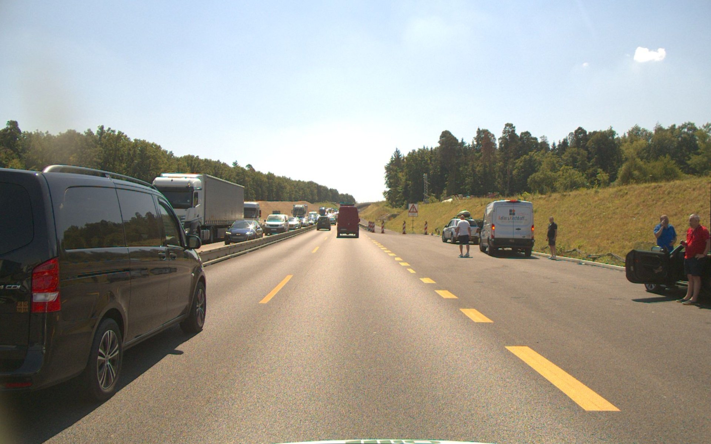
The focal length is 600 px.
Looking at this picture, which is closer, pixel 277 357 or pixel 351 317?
pixel 277 357

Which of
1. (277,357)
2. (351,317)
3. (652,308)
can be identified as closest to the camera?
(277,357)

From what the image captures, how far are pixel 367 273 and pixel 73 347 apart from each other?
44.3 feet

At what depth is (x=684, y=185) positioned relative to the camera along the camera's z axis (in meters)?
26.7

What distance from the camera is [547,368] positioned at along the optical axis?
21.0 ft

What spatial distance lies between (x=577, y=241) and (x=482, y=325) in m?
22.7

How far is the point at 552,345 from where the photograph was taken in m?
7.68

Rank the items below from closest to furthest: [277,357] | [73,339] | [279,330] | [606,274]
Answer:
[73,339]
[277,357]
[279,330]
[606,274]

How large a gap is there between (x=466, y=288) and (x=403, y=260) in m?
9.53

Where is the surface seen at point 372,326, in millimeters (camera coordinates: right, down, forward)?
(170, 1531, 8839)

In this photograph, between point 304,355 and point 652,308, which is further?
point 652,308

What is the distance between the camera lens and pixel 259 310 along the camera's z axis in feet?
34.3

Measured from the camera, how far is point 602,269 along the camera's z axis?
792 inches

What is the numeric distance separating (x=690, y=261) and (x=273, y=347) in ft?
29.8

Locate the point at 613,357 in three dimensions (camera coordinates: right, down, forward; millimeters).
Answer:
(2951, 1549, 6990)

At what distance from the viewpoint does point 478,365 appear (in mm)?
6513

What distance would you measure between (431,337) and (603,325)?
3044 mm

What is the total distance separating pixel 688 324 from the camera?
30.9ft

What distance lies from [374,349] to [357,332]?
1048 mm

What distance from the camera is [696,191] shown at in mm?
25228

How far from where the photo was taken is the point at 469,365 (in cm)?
651

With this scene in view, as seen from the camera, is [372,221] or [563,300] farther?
[372,221]

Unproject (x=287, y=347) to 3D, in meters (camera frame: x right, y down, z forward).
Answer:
(-0.91, 1.51, 7.36)
